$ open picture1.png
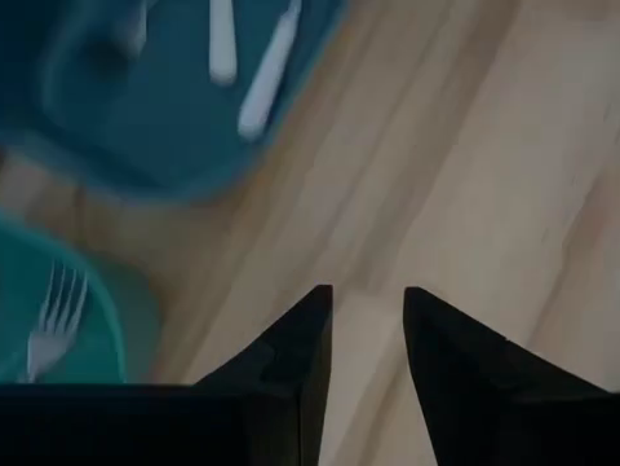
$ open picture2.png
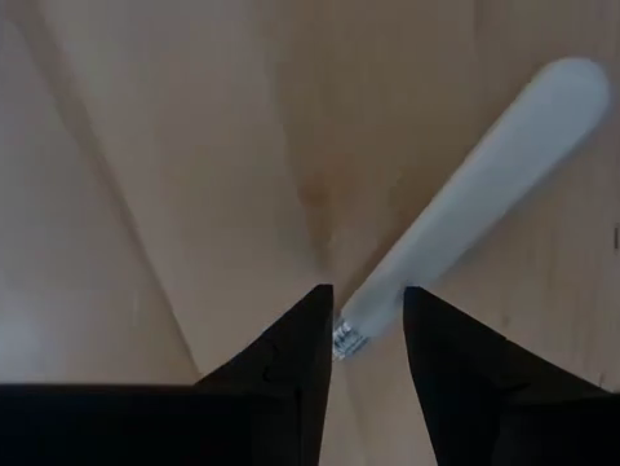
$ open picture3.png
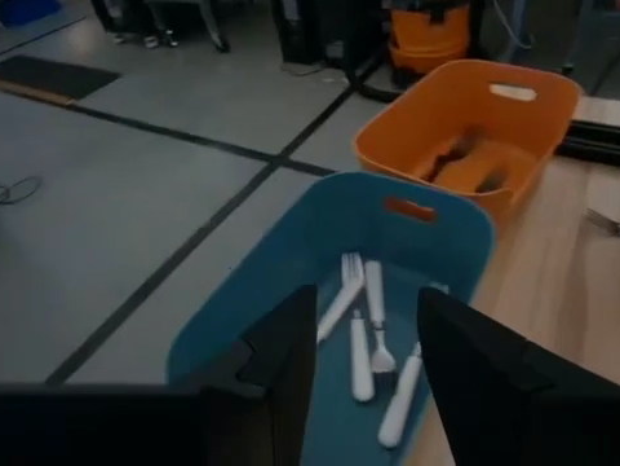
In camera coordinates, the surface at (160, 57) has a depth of 3.555 m.
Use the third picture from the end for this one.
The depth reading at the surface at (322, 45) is 0.291 m.
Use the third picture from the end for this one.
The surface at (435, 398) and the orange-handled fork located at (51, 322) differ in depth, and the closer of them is the surface at (435, 398).
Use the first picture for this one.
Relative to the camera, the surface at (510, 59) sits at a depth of 0.308 m.
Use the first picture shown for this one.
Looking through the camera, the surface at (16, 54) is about 0.259 m away.
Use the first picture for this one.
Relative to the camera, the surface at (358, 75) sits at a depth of 0.300 m.
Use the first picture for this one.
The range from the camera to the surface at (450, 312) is 0.086 m.
